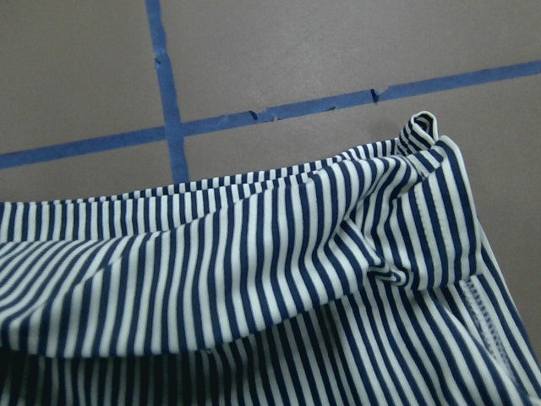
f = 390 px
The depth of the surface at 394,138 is 23.5 cm.
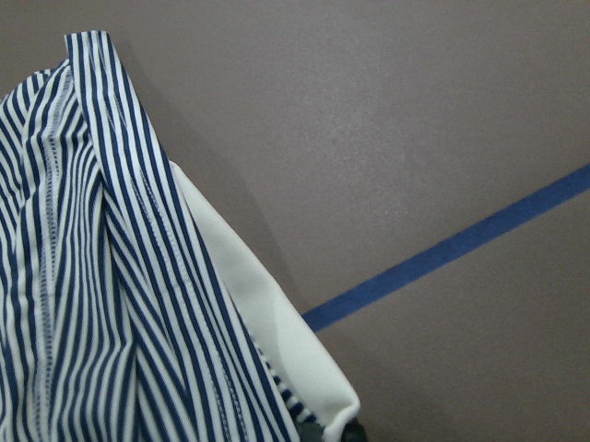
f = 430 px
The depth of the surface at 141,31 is 29.2 cm.
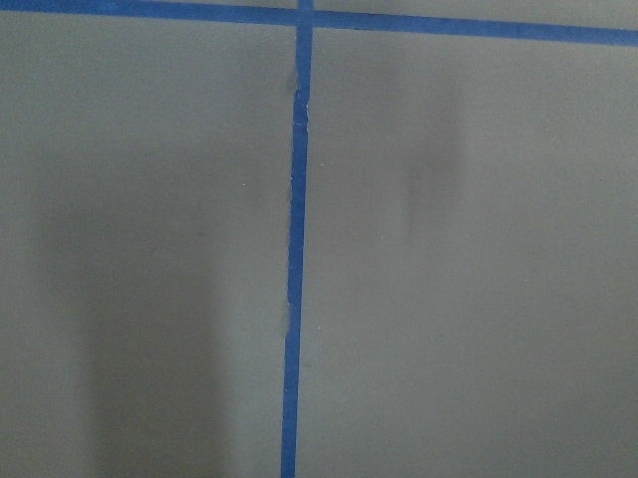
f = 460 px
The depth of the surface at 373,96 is 29.3 cm.
